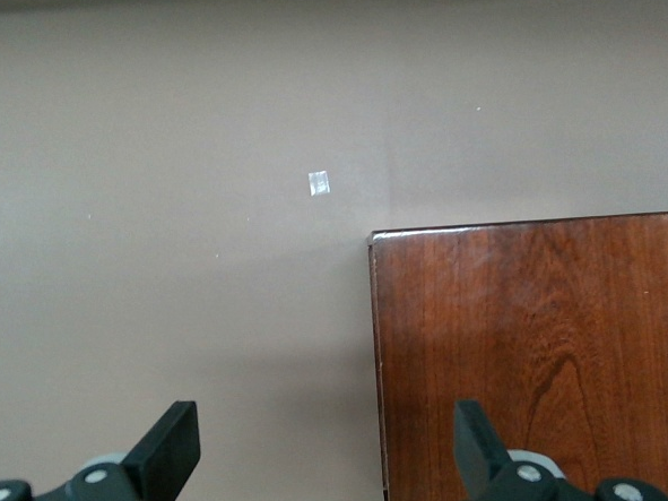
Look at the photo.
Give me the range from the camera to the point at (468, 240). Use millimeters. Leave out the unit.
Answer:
363
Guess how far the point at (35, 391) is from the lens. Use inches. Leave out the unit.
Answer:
23.6
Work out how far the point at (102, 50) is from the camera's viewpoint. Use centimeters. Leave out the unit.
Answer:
59.3
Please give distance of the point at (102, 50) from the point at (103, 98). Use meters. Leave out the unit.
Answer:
0.065
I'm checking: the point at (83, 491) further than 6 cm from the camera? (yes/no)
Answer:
Yes
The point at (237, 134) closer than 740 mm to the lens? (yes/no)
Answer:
Yes
